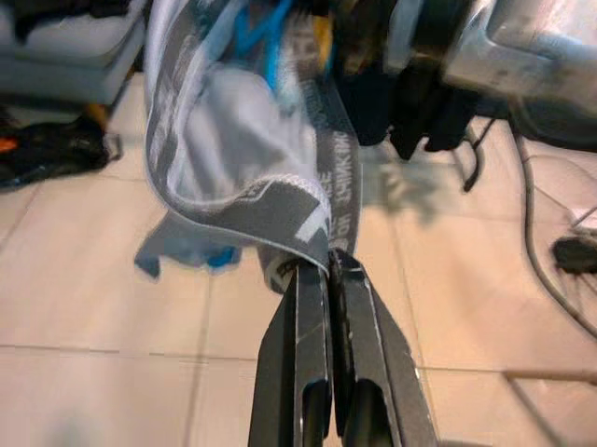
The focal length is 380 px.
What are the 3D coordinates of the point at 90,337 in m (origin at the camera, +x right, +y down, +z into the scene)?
(-0.512, 0.282, 0.925)

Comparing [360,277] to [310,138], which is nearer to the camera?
[360,277]

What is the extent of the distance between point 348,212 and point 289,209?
56 mm

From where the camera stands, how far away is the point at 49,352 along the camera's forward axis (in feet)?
2.937

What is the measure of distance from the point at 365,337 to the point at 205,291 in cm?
102.0

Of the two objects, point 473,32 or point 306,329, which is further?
point 473,32

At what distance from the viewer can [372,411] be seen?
0.065 meters

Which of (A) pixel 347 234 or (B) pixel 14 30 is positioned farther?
(B) pixel 14 30

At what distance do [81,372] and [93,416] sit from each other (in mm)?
104

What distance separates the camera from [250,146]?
5.30 inches

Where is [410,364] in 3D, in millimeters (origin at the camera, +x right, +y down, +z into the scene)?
(20, 26, 69)

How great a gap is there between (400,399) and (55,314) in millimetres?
1099

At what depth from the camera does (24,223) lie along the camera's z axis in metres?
1.083

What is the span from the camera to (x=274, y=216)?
104 millimetres

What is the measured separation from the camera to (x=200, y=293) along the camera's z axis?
1035mm

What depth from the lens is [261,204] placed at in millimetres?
111

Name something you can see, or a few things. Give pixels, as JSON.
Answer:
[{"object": "band", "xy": [280, 210]}]

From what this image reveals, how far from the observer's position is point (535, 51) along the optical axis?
19.5cm
